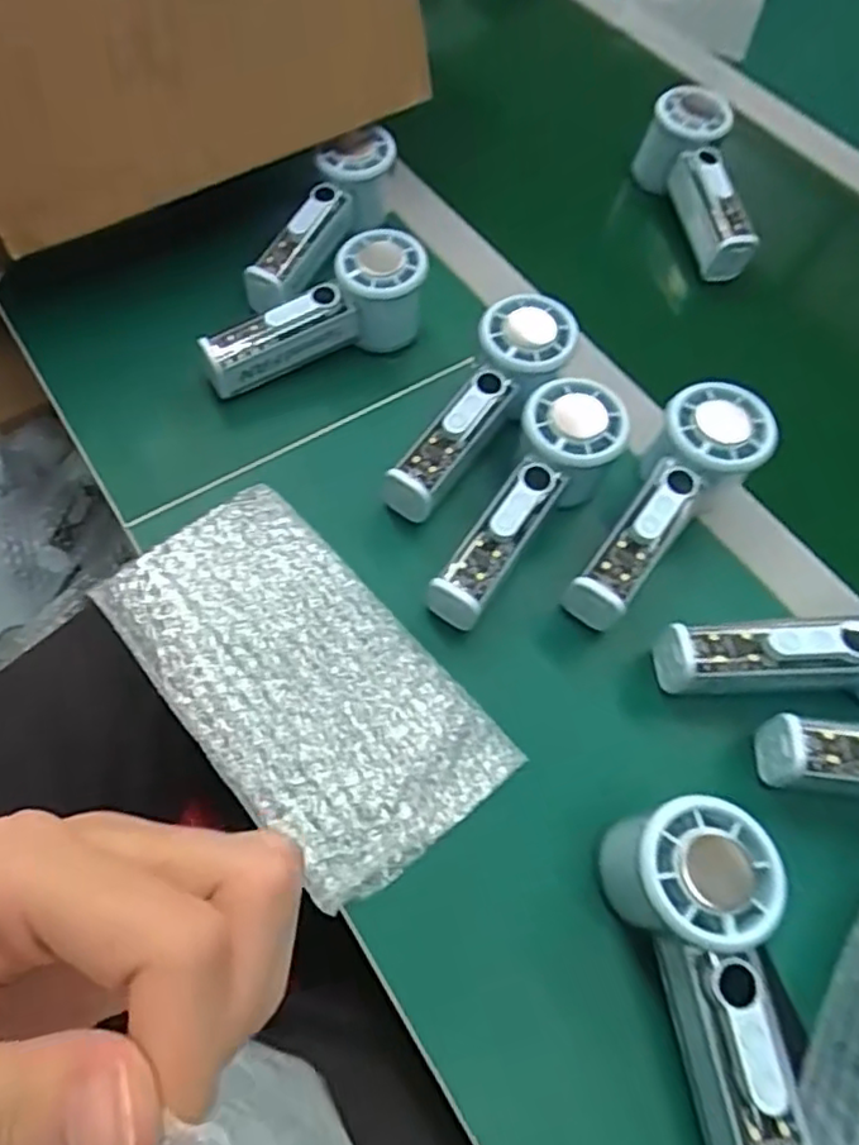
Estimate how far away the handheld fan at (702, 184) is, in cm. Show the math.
Edges: (673, 86), (713, 284)
Actual span ~ 15.3 cm
Span in pixels = sqrt((713 - 673)**2 + (284 - 86)**2) = 202 px
Focal length ~ 760 px
Distance = focal length * actual span / span in pixels = 760 * 15.3 / 202 = 57.6 cm
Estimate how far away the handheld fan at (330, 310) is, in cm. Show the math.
Edges: (198, 342), (427, 276)
Actual span ~ 15.7 cm
Span in pixels = sqrt((427 - 198)**2 + (342 - 276)**2) = 238 px
Distance = focal length * actual span / span in pixels = 760 * 15.7 / 238 = 50.1 cm
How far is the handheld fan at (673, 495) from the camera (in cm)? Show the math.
Edges: (758, 396), (562, 608)
Actual span ~ 16.4 cm
Span in pixels = sqrt((758 - 562)**2 + (608 - 396)**2) = 289 px
Distance = focal length * actual span / span in pixels = 760 * 16.4 / 289 = 43.1 cm
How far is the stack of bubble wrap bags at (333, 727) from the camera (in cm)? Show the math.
Edges: (186, 525), (427, 851)
Actual span ~ 21.5 cm
Span in pixels = sqrt((427 - 186)**2 + (851 - 525)**2) = 405 px
Distance = focal length * actual span / span in pixels = 760 * 21.5 / 405 = 40.3 cm
